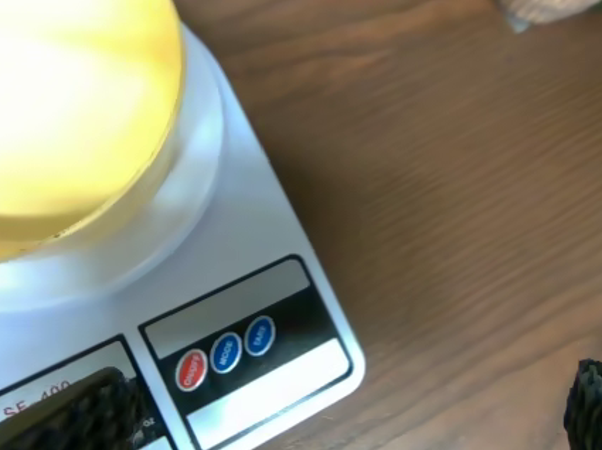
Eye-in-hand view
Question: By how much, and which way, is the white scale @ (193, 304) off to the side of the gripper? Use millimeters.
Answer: Something like 63 mm to the left.

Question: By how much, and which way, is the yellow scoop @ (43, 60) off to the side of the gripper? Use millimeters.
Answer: Something like 111 mm to the left.

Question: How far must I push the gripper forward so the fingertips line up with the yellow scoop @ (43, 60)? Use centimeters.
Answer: That'd be 10.3 cm.

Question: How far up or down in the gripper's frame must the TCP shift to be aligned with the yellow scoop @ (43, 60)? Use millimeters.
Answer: Shift 57 mm up.

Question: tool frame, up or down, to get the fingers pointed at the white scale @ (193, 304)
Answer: It's down.

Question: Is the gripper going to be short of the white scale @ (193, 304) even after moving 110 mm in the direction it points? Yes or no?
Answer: No

